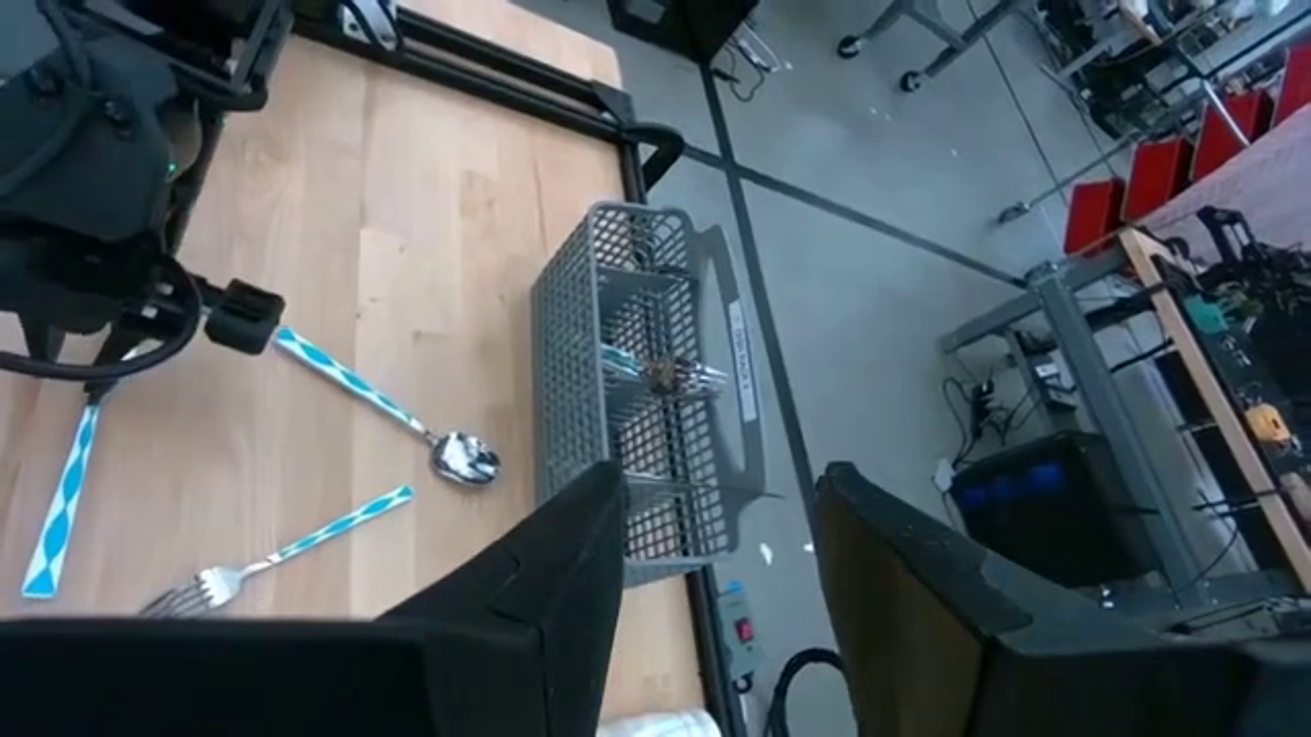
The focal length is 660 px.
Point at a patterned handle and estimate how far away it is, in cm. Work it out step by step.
Position in the image: (56, 531)
Edges: (37, 596), (99, 407)
Apparent size = √((99 − 37)² + (596 − 407)²) = 199 px
Physical size ≈ 11.7 cm
Depth = focal length × physical size / apparent size = 660 × 11.7 / 199 = 38.8 cm
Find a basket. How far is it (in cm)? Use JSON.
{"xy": [617, 289], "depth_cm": 60.0}
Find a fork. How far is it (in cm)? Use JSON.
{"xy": [212, 590], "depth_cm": 41.7}
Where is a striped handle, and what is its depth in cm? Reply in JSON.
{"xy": [394, 500], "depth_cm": 50.7}
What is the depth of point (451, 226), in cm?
65.1
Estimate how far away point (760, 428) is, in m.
0.483
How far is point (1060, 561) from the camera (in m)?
2.088
